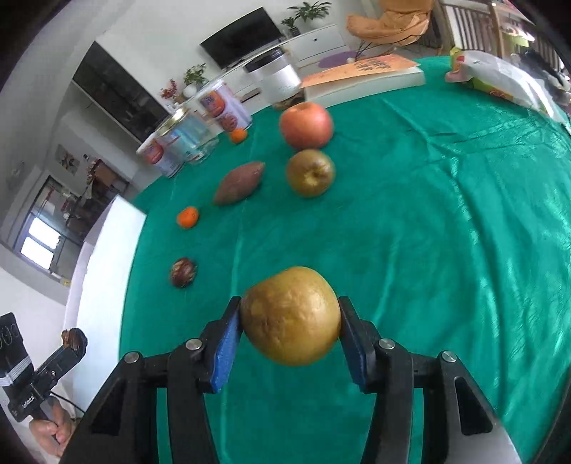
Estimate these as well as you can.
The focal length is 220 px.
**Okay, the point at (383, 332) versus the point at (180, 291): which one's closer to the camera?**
point at (383, 332)

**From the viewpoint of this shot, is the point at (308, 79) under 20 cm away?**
no

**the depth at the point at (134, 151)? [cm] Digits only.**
335.9

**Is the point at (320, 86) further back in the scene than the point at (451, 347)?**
yes

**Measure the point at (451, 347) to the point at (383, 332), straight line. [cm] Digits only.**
5.3

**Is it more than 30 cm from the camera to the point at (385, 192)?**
no

